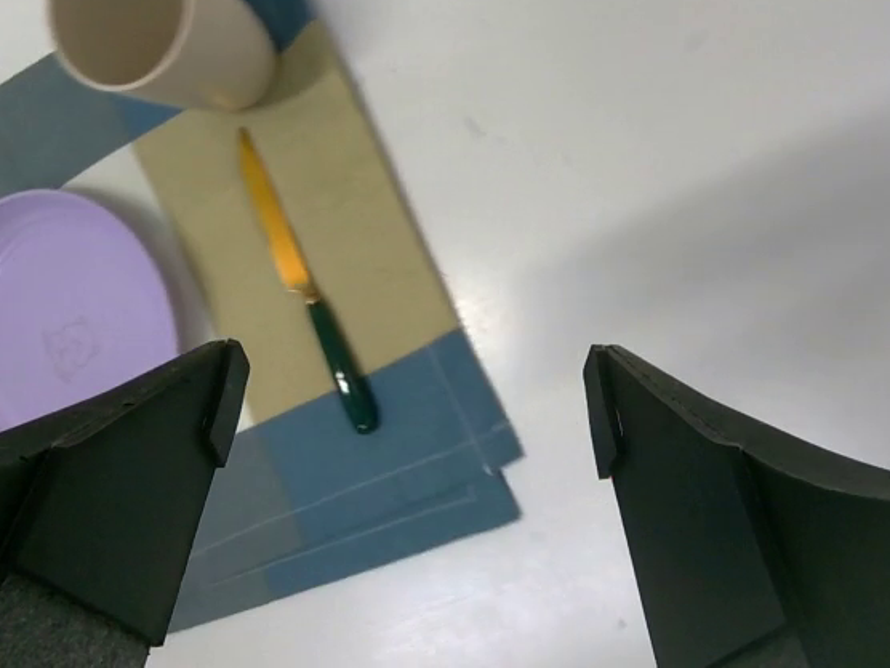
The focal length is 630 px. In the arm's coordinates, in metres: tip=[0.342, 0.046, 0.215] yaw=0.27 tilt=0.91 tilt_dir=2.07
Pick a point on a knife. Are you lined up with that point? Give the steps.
Knife: pixel (303, 285)
Where the gripper would land, going straight down: (532, 318)
Gap right in the image ~ -0.132 m
Gap up in the image ~ 0.017 m
Image right, in the arm's axes = (cos(yaw), sin(yaw)) = (cos(0.27), sin(0.27)) = (0.964, 0.267)
Image up, in the arm's axes = (-sin(yaw), cos(yaw)) = (-0.267, 0.964)
Move = gap right * image right + gap up * image up = -0.132 * (0.964, 0.267) + 0.017 * (-0.267, 0.964) = (-0.132, -0.019) m
Goal = tip + move = (0.342, 0.046) + (-0.132, -0.019) = (0.210, 0.027) m
Length of the move = sqrt((-0.132)**2 + (-0.019)**2) = 0.133 m
Lined up (within 0.02 m)? 0.133 >= 0.02, so no
